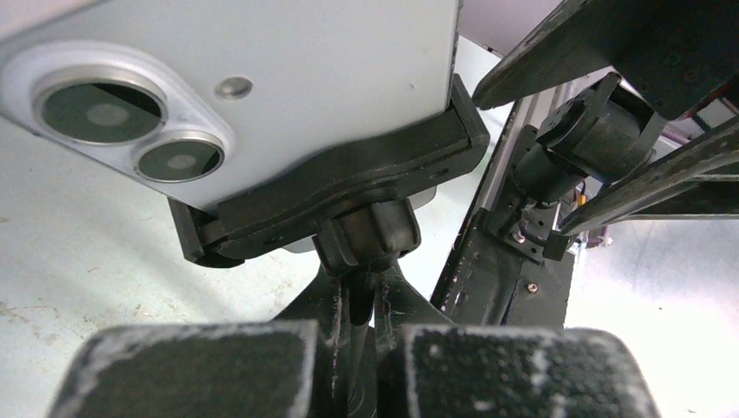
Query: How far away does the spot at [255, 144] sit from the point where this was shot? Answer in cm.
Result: The spot at [255, 144] sits about 7.4 cm away.
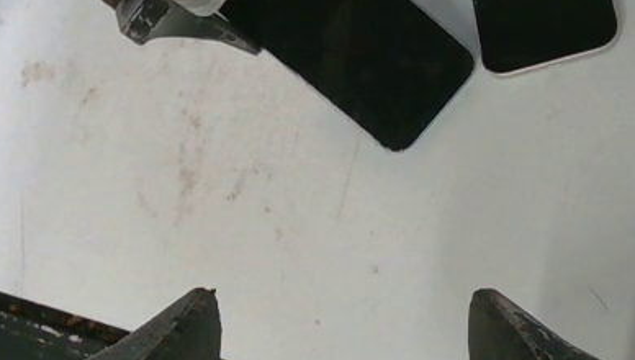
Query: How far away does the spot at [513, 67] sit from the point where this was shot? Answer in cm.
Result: The spot at [513, 67] sits about 36.9 cm away.
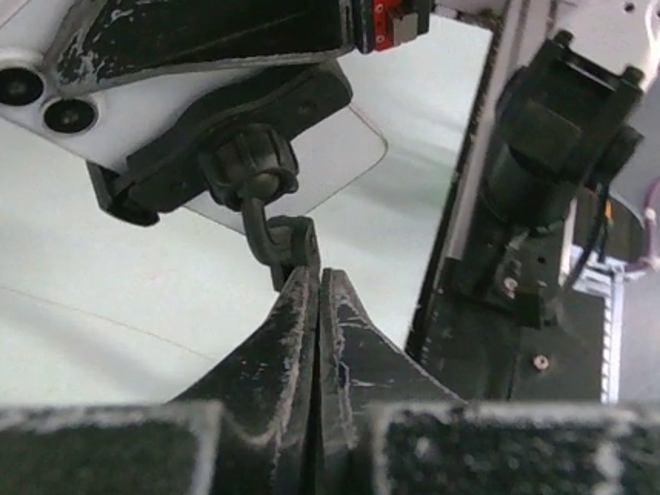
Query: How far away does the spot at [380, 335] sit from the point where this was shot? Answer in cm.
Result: The spot at [380, 335] sits about 10.3 cm away.
